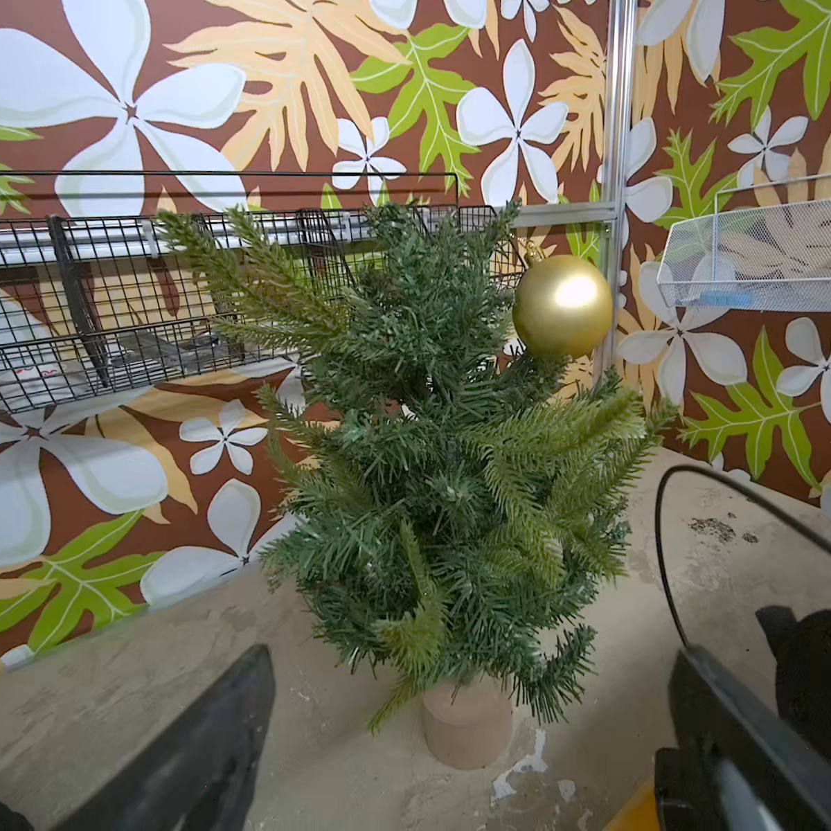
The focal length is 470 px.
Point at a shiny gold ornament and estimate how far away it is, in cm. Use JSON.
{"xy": [563, 296], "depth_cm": 25.3}
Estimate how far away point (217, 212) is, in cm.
51.0
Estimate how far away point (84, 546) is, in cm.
52.5
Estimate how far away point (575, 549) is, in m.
0.276
